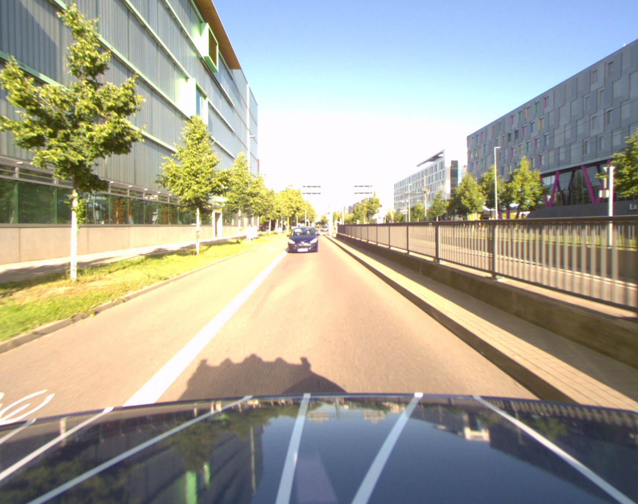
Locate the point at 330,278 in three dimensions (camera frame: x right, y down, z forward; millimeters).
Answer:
(313, 792, 10464)

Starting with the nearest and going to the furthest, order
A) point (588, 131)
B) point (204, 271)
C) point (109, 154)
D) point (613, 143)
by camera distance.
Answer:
point (109, 154)
point (204, 271)
point (613, 143)
point (588, 131)

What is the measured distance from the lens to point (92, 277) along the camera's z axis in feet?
32.2

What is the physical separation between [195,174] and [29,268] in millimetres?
7437

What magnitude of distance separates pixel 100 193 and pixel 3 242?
5.08 metres

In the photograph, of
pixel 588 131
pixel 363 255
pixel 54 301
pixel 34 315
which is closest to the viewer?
pixel 34 315

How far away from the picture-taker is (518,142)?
74406mm

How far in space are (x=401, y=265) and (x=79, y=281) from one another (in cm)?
950

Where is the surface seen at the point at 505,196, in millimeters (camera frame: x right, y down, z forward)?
(31979, -9707, 57456)

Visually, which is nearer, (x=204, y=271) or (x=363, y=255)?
(x=204, y=271)

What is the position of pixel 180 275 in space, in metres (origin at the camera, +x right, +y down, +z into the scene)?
(-4.60, 0.74, 10.78)

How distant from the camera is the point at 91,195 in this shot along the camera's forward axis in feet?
29.7

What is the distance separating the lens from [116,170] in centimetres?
1774

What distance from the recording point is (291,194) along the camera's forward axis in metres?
74.6

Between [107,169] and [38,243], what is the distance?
19.3 ft

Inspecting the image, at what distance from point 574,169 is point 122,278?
75534 mm

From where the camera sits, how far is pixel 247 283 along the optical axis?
978 centimetres

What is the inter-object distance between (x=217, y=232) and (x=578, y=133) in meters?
63.4

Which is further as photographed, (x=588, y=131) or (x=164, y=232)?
(x=588, y=131)

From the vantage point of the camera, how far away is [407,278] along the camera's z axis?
9191 millimetres

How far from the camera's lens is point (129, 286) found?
874 centimetres

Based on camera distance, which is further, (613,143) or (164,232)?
(613,143)

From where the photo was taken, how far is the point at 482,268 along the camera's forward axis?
5.99m
